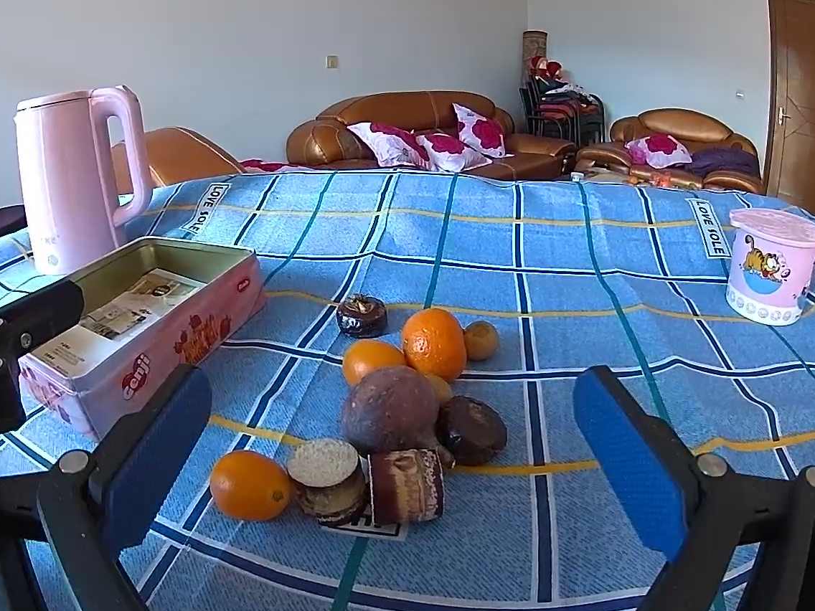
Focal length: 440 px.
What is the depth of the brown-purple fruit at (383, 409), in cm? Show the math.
Actual size ≈ 4.7 cm
Endpoints: (340, 413), (441, 405)
Apparent size = √((441 − 340)² + (413 − 405)²) = 101 px
Distance from the camera = focal length × actual size / apparent size = 440 × 4.7 / 101 = 20.5 cm
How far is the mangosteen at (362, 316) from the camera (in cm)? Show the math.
Actual size ≈ 3.8 cm
Endpoints: (336, 316), (387, 316)
Apparent size = 387 − 336 = 51 px
Distance from the camera = focal length × actual size / apparent size = 440 × 3.8 / 51 = 32.8 cm
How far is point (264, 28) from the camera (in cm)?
243.2
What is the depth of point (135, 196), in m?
0.47
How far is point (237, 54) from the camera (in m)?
2.36
